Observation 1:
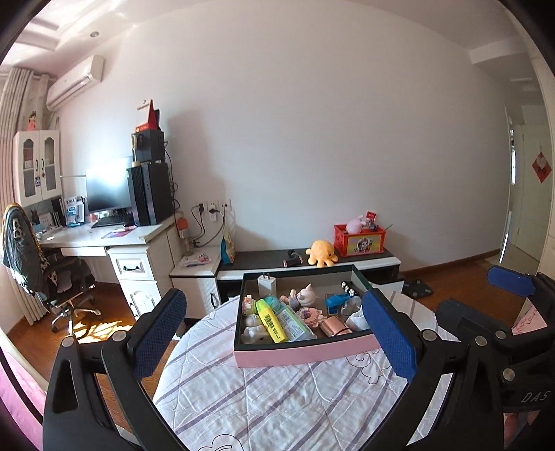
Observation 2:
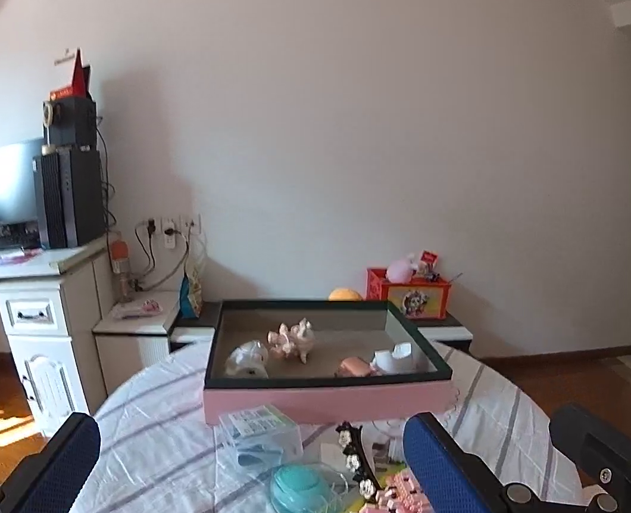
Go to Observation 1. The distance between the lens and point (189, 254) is 1.4m.
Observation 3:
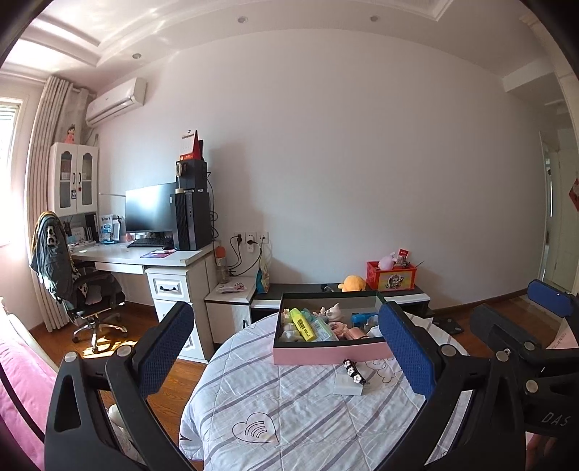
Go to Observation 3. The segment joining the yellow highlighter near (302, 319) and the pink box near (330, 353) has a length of 0.1m.
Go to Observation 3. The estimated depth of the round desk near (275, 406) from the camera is 0.3m.
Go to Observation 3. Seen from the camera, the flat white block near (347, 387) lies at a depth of 0.3m.
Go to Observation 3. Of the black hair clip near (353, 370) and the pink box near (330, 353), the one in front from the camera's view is the black hair clip.
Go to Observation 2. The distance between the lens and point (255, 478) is 0.3m.
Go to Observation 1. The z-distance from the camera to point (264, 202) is 1.5m.
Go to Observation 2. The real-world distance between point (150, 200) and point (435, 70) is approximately 1.4m.
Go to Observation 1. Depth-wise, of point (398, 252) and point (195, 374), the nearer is point (195, 374).
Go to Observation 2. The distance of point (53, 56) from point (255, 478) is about 1.9m.
